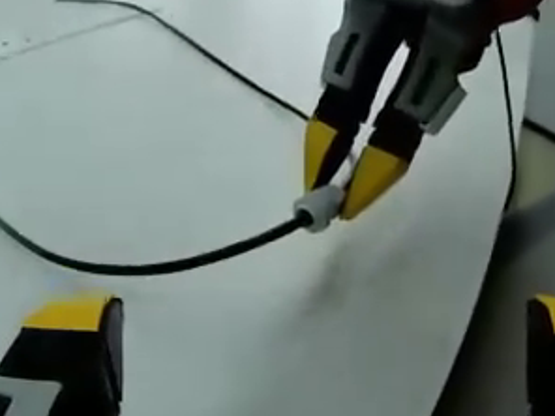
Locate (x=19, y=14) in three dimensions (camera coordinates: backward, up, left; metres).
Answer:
(-0.495, 0.285, 0.439)

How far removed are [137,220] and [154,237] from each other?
21 millimetres

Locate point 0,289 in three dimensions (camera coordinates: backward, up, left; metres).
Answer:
(-0.220, -0.066, 0.189)

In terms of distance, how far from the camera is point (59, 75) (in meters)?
0.397

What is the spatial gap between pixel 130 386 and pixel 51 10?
0.591 meters

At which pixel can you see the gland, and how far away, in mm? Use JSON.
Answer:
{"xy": [317, 214], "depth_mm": 215}

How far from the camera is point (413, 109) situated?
195mm

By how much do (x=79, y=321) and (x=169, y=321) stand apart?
0.159 m

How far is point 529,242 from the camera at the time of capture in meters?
0.343

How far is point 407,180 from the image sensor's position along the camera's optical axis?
37.5 cm

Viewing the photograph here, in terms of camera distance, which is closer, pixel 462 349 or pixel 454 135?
pixel 462 349

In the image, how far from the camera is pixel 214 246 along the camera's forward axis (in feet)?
0.943

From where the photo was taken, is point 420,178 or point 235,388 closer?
point 235,388

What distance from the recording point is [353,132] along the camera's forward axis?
0.230 metres

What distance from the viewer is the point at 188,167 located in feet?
1.113

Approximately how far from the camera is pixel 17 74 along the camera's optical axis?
38.4 centimetres

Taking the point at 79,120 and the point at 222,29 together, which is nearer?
the point at 79,120

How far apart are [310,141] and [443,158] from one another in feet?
0.807
